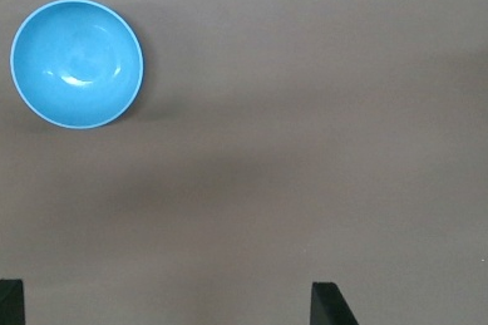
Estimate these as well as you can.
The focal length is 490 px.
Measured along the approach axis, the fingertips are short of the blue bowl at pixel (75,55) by 385 mm.
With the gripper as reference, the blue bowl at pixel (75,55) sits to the left.
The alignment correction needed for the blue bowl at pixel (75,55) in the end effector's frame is 129 mm left and 87 mm up.
